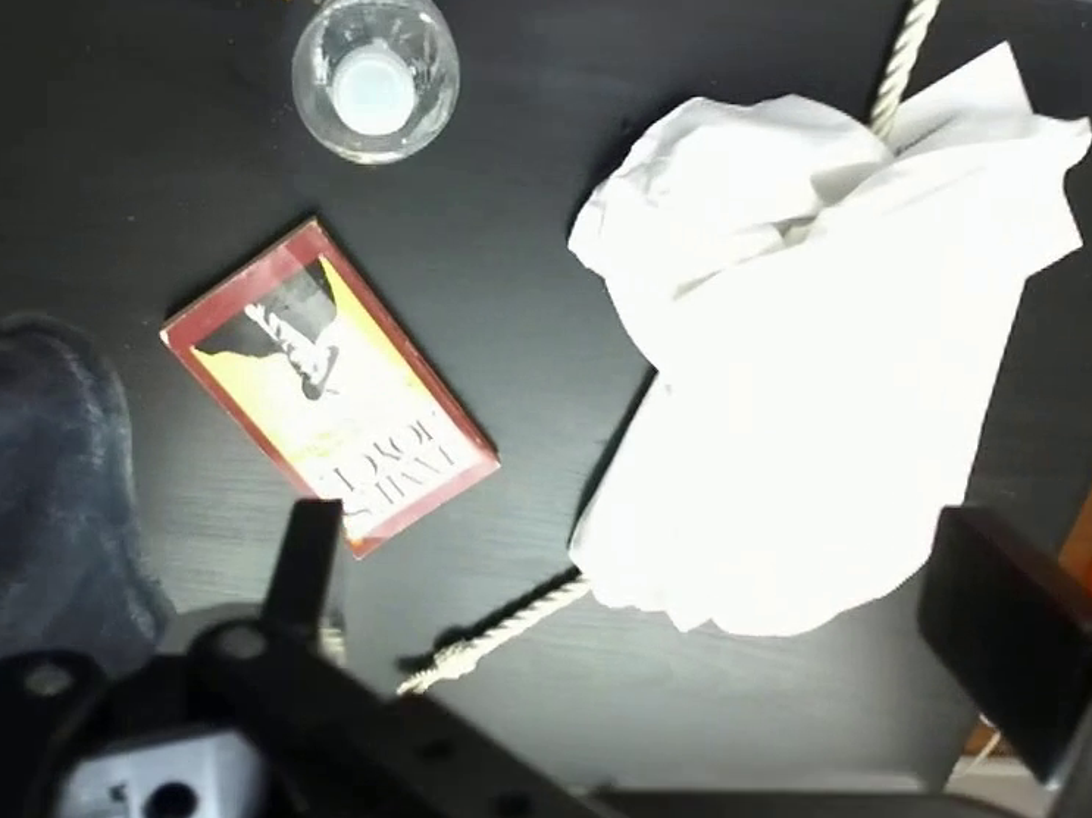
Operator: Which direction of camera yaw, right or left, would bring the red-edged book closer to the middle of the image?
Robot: Left.
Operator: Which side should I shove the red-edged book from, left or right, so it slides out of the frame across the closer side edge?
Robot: Right.
